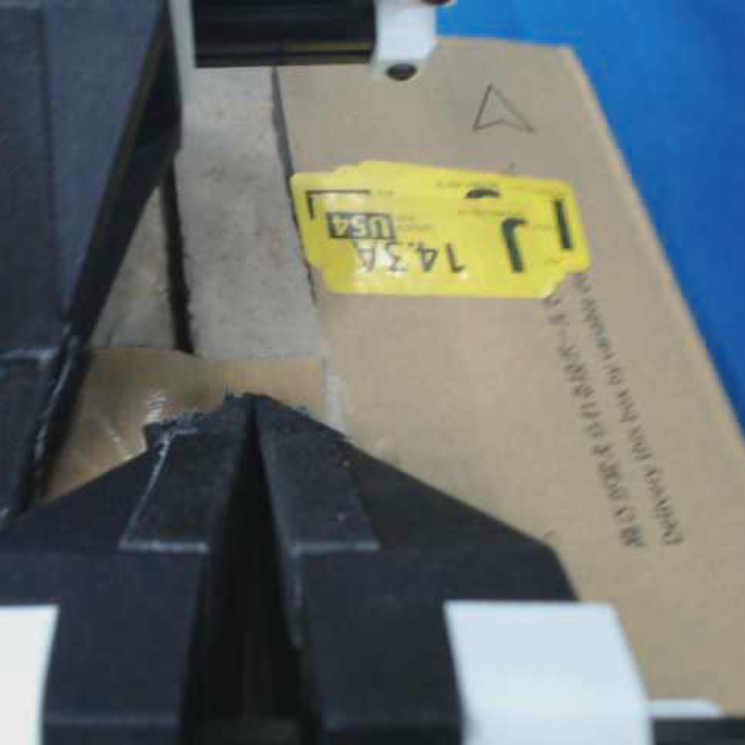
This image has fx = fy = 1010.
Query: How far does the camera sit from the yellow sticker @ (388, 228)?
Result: 20.4 centimetres.
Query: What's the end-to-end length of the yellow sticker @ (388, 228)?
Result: 6.1 centimetres.
